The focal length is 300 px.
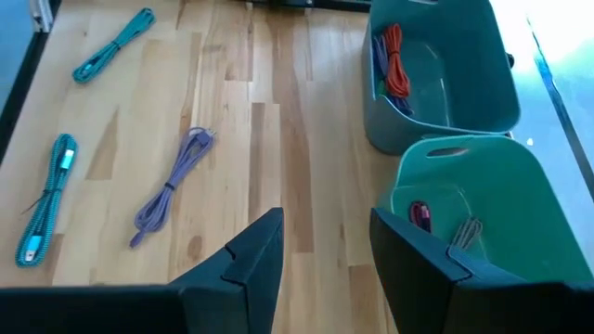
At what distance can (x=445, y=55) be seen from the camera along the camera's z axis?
55.1cm

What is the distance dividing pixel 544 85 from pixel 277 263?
2342 mm

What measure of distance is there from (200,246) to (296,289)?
0.440 ft

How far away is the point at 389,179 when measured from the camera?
1.512 feet

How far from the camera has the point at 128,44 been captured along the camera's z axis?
486 mm

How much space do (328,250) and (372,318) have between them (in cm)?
10.1

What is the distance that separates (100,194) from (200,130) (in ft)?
0.51

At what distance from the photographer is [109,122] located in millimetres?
432

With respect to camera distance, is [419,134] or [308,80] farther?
[308,80]

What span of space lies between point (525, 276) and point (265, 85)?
1.493 ft

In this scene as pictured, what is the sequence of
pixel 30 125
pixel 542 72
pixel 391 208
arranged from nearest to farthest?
pixel 391 208, pixel 30 125, pixel 542 72

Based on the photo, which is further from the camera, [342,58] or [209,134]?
[342,58]

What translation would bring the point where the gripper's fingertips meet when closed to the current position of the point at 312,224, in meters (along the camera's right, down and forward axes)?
(0.003, 0.059, 0.309)

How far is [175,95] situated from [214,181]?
15.6 centimetres

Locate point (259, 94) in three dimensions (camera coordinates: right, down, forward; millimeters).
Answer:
(-69, -119, 486)

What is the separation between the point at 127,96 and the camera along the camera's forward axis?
45.1 centimetres

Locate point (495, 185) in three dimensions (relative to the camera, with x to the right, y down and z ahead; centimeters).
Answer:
(26.7, 2.3, 41.5)

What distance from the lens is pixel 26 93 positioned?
0.43m

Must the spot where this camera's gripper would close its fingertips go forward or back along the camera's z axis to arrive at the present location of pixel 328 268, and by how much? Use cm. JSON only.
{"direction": "forward", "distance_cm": 28.9}

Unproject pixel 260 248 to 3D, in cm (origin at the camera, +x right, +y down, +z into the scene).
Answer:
(-1.0, 1.9, 7.3)

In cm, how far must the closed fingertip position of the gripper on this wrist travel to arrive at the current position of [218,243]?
31.6

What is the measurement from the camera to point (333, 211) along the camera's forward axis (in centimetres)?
42.9

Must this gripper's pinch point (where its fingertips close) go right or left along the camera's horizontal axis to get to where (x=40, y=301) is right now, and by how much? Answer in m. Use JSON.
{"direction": "left", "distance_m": 0.041}

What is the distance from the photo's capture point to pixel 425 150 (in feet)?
1.21

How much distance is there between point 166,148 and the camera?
1.408 ft

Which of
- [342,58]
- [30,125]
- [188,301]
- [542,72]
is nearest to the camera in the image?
[188,301]

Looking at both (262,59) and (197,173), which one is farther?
(262,59)
